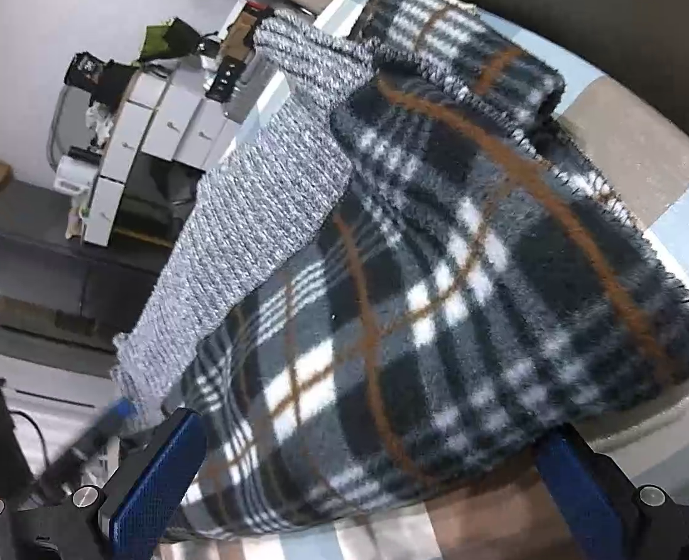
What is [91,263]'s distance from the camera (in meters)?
1.771

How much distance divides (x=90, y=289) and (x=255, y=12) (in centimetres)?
168.1

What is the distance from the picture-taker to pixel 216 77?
1190mm

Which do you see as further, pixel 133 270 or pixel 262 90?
pixel 133 270

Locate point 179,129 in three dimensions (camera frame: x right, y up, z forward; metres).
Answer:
(-0.736, 0.668, 1.501)

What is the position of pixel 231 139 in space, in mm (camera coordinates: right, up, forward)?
(-516, 636, 1610)

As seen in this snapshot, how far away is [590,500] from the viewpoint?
6.3 centimetres

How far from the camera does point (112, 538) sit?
0.053 metres

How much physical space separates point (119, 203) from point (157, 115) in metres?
0.498

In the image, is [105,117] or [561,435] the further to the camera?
[105,117]

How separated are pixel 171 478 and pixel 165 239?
2.176 m

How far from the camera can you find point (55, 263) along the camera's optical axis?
167.6 centimetres

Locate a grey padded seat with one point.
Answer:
(673, 51)

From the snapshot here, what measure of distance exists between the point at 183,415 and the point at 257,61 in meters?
1.357

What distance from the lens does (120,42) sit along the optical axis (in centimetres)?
141.6

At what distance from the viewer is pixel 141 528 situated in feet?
0.206

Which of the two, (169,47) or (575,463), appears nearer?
(575,463)

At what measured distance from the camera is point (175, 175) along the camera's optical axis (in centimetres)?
177.8
